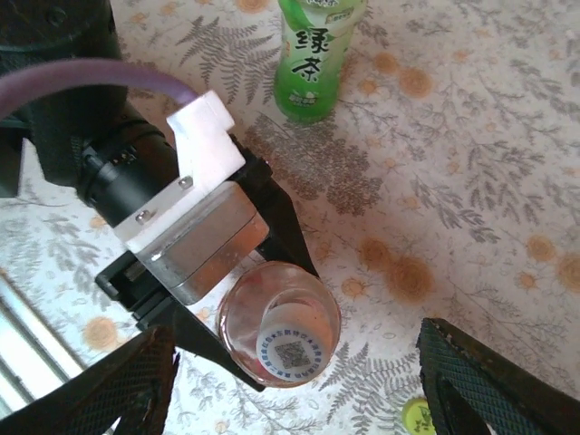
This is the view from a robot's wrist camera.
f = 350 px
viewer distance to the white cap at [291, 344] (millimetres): 135
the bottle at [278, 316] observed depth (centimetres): 14
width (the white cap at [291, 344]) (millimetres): 27
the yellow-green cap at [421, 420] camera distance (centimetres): 30
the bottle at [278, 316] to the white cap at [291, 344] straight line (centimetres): 1
